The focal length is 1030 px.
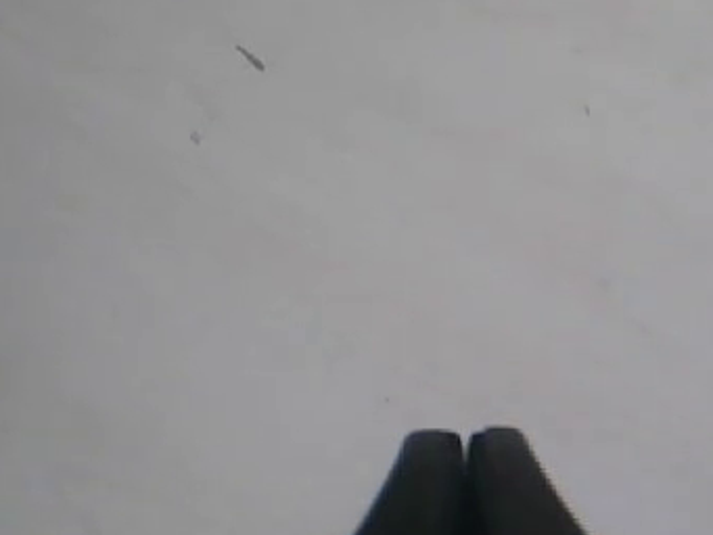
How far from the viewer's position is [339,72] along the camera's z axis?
338 millimetres

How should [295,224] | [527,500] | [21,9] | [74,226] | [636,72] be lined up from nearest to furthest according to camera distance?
[527,500]
[636,72]
[295,224]
[74,226]
[21,9]

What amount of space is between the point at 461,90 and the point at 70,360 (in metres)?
0.153

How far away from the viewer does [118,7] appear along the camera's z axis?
373mm

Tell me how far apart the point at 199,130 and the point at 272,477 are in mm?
118

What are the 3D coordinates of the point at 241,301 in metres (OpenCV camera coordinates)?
(-0.036, 0.011, 0.331)

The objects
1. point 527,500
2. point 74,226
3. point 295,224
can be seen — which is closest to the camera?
point 527,500

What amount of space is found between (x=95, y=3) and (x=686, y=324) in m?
0.235

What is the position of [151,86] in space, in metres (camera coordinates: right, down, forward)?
(-0.070, -0.062, 0.361)

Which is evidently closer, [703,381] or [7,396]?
[703,381]

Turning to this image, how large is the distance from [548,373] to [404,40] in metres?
0.118

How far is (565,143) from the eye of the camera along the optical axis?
12.06 inches

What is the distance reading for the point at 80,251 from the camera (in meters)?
0.354

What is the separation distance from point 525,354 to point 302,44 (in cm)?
13.0

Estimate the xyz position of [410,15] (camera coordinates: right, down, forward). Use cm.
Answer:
(1.8, -8.2, 33.3)

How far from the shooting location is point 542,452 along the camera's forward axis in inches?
11.36

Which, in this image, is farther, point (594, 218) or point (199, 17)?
point (199, 17)

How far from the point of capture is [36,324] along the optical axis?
353mm

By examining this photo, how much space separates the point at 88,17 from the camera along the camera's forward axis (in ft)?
1.234

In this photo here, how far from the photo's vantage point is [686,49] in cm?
30.0

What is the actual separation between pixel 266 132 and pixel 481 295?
0.305ft

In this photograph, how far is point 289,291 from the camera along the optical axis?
32.6cm

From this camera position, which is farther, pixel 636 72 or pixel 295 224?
pixel 295 224
